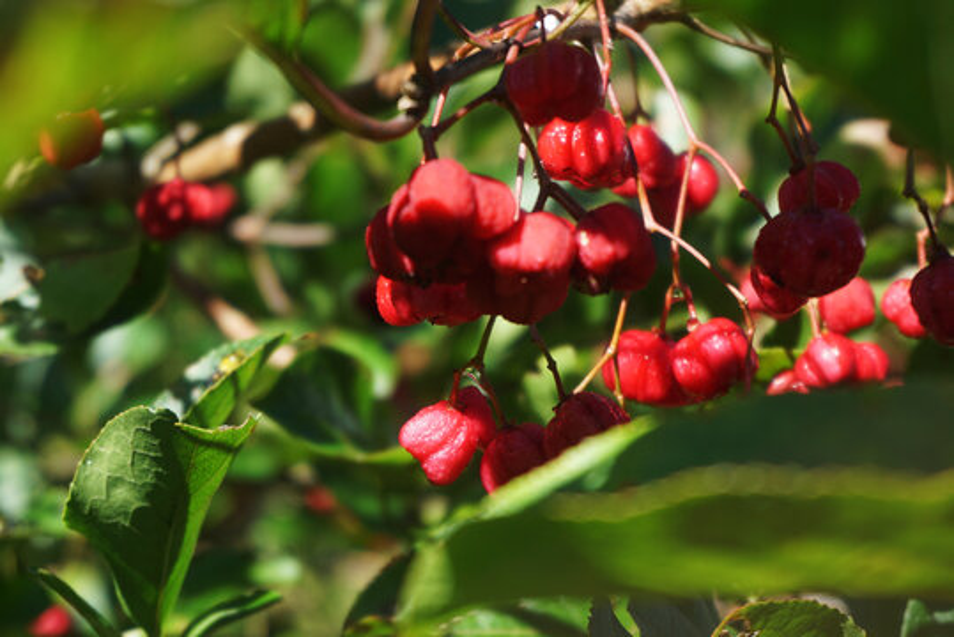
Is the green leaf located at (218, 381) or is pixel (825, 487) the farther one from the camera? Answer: The green leaf located at (218, 381) is farther.
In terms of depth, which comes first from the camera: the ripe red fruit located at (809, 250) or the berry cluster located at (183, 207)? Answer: Should be the ripe red fruit.
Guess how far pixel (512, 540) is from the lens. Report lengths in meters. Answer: The depth is 0.147 m.
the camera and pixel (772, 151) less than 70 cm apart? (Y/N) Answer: Y
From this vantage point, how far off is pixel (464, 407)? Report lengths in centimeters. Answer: The depth is 21.1 cm.
